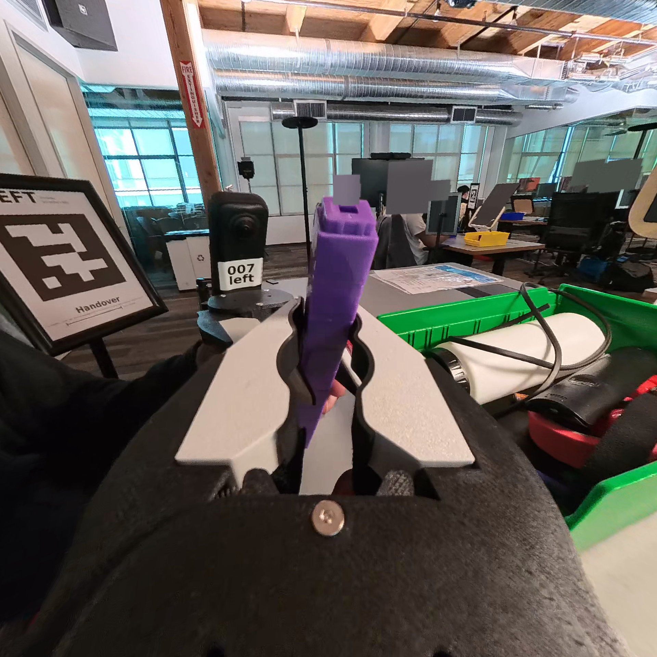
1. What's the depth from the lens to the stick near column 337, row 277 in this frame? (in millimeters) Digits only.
102
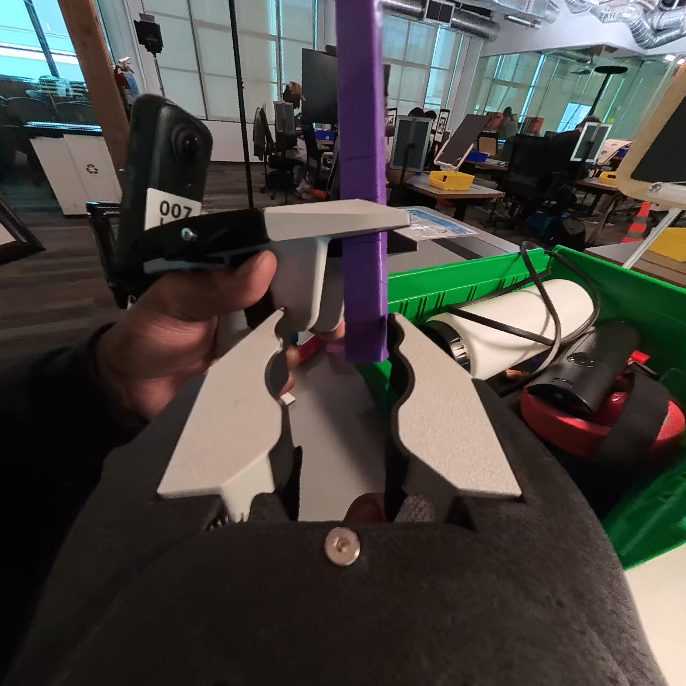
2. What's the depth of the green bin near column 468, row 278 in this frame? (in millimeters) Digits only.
303
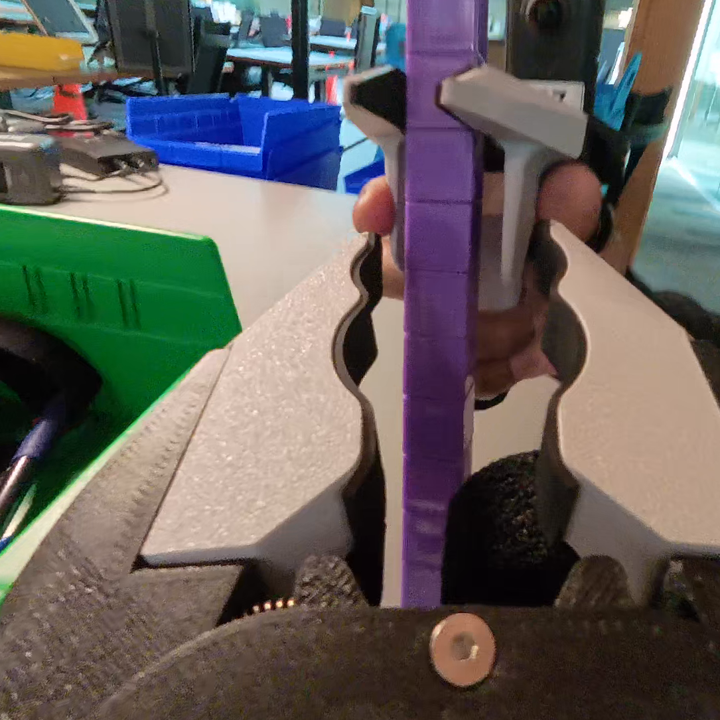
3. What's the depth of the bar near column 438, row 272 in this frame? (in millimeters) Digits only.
141
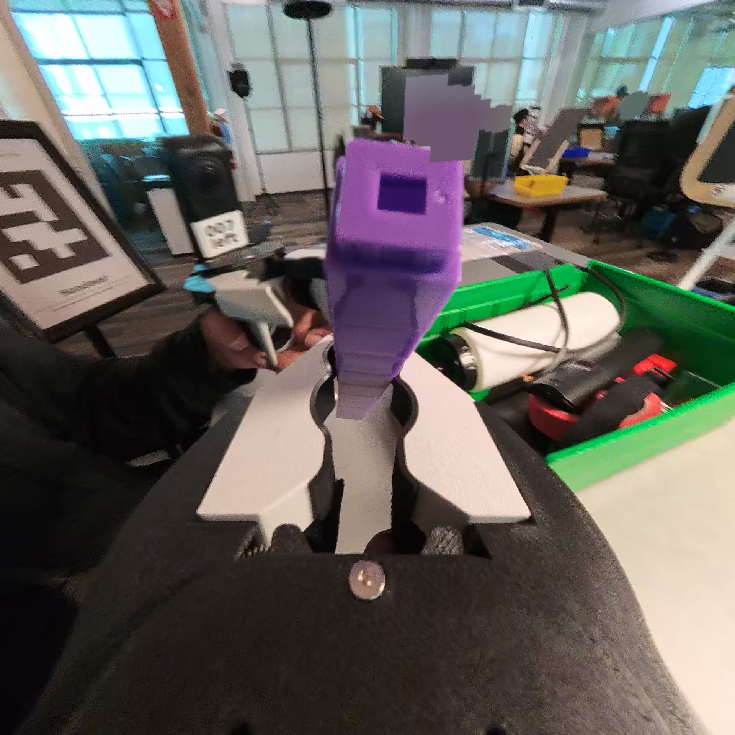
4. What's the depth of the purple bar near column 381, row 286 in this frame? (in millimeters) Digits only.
48
